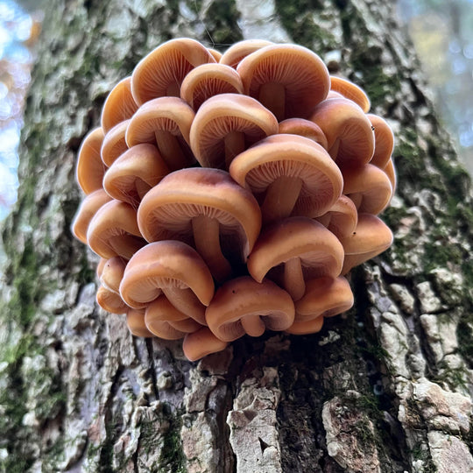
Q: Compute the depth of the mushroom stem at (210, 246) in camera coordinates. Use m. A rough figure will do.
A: 0.23 metres
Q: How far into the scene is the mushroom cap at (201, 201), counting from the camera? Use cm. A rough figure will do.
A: 21 centimetres
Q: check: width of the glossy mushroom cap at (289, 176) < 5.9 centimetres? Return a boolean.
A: True
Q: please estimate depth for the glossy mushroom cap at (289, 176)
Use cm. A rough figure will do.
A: 22 centimetres
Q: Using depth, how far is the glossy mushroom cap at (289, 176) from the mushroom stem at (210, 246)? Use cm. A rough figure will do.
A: 4 centimetres
